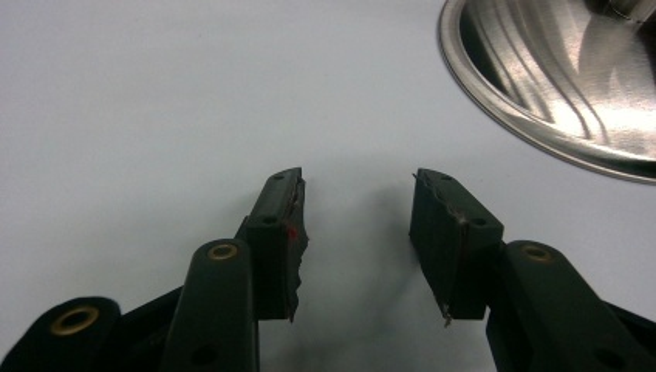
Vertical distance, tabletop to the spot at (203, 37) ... 0 millimeters
